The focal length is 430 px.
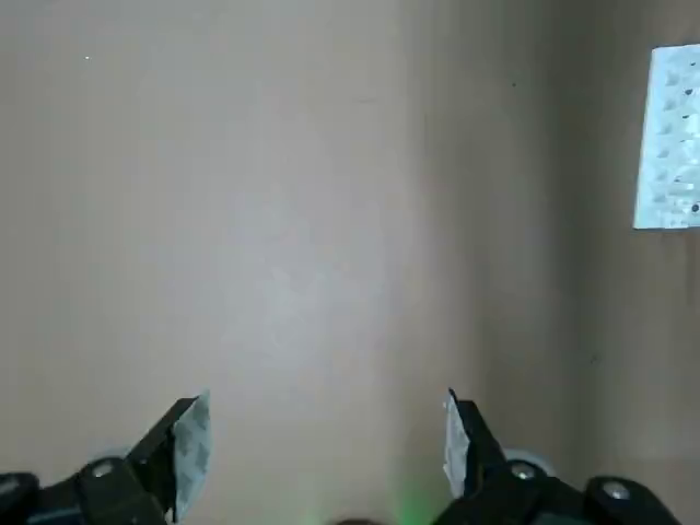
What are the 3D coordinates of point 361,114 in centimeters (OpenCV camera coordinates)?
(1.2, -19.7, 54.1)

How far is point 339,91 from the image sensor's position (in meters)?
0.536

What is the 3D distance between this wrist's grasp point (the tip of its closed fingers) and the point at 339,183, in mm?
437

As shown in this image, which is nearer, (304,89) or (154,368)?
(304,89)

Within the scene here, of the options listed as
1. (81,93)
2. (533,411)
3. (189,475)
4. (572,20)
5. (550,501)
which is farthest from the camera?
(533,411)

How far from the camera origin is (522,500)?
3.37 inches

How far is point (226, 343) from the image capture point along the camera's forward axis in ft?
2.031

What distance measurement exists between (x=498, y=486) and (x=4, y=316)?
2.493 feet

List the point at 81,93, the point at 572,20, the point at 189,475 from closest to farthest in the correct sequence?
the point at 189,475 → the point at 572,20 → the point at 81,93

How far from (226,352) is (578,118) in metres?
0.571

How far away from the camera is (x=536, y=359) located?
60.7cm

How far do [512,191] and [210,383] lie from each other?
509mm

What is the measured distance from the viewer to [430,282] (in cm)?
58.8

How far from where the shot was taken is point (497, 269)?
0.580 meters

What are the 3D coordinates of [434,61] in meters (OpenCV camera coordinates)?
(0.103, -0.257, 0.524)

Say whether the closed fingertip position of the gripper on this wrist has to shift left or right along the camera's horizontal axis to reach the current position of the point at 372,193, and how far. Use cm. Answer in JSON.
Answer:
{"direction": "right", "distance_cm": 3.5}

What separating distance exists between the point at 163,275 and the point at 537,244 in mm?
519

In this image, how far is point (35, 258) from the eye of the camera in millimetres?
599

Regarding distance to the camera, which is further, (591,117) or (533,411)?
(533,411)

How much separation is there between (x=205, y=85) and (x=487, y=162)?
1.233 ft

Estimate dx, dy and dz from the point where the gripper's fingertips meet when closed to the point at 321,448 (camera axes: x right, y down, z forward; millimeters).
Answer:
(-39, 229, 498)

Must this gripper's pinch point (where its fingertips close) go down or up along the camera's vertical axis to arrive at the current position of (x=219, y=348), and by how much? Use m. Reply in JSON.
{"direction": "down", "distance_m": 0.066}

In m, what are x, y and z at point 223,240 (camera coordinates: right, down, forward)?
(-0.176, -0.039, 0.584)

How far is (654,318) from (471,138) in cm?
36.1

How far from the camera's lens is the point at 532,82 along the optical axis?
52.5cm

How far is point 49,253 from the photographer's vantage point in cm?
59.6

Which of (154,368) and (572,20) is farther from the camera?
(154,368)
